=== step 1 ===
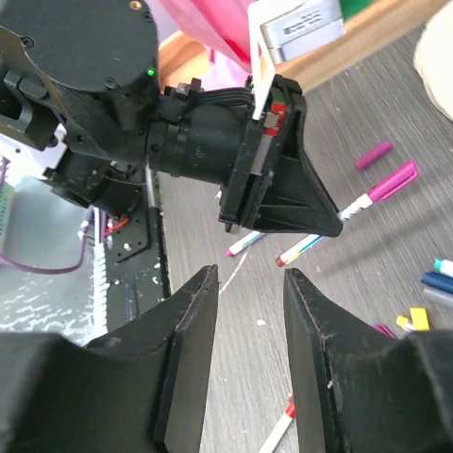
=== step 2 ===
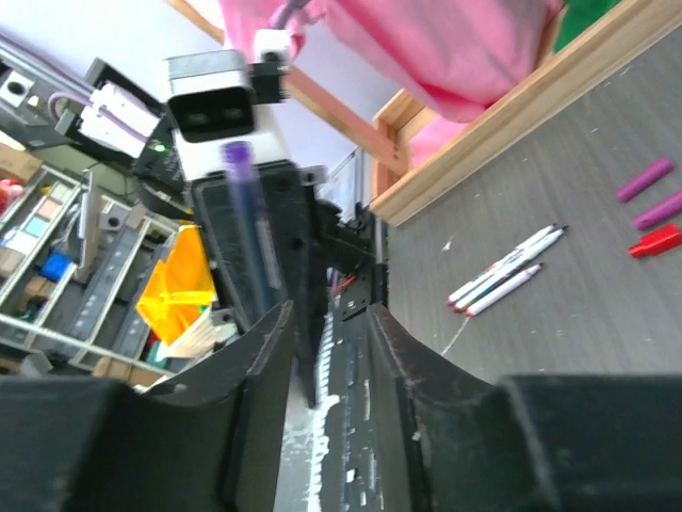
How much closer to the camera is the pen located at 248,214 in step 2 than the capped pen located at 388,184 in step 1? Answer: 7.9 cm.
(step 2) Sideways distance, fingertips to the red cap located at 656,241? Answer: Right by 23.4 cm.
